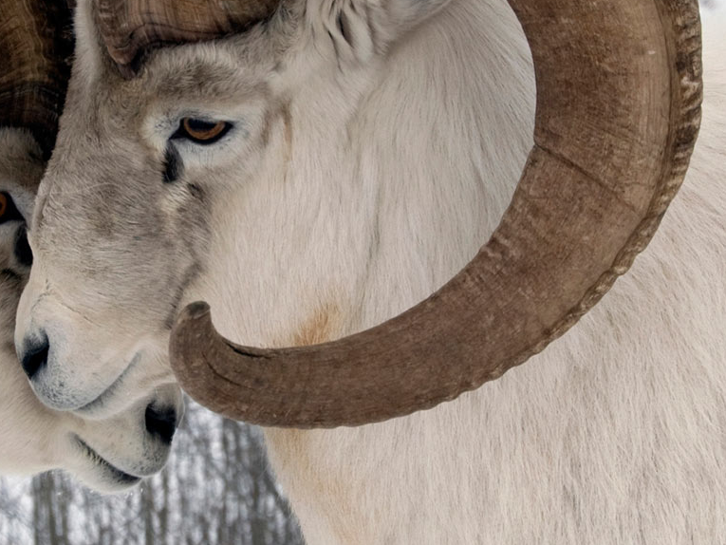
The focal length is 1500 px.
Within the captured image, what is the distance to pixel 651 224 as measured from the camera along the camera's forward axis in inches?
118

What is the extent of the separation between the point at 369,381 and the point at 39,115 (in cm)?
141

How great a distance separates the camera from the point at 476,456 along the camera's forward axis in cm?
353

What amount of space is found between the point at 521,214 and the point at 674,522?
32.9 inches

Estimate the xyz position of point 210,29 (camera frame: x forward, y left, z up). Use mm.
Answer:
(3373, 345, 547)

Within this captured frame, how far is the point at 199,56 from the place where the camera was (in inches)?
133

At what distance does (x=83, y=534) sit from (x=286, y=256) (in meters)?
12.4

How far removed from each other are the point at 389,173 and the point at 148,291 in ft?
2.07

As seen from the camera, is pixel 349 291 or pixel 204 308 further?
pixel 349 291

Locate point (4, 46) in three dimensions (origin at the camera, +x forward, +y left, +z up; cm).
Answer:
(386, 93, 59)

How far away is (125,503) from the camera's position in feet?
49.5

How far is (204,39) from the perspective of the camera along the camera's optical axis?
3.38 m

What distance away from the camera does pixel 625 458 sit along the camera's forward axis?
342cm

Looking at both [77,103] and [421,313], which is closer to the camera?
[421,313]

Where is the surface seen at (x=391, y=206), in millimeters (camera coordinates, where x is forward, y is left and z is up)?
(3560, -66, 156)

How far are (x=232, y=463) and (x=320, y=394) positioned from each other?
39.2 feet

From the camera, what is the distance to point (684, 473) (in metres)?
3.37

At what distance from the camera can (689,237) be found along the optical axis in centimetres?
353

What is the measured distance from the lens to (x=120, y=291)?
11.3ft

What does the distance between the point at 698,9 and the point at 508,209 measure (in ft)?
1.78
